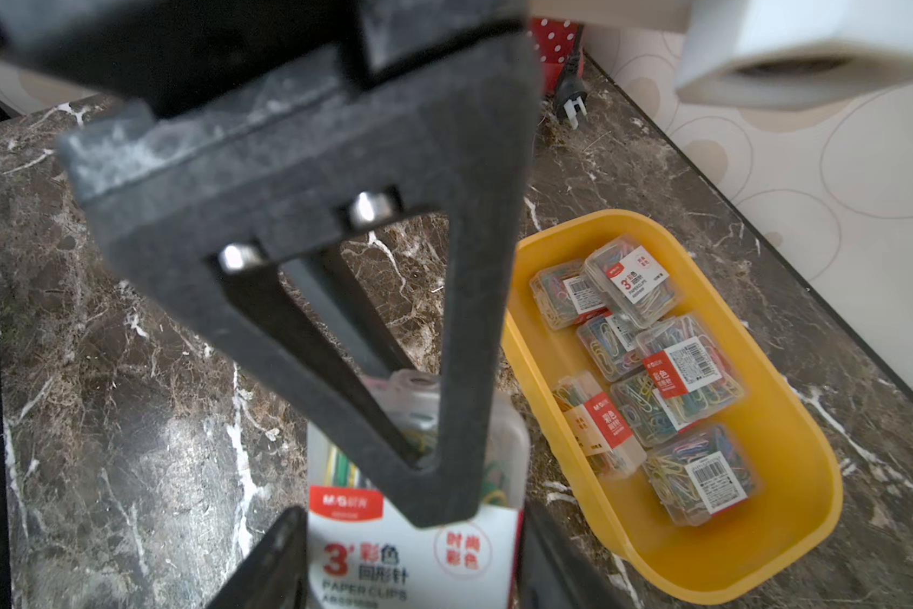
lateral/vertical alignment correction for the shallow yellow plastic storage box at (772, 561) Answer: right 210 millimeters, then down 128 millimeters
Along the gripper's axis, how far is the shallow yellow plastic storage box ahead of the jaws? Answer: approx. 69 millimeters
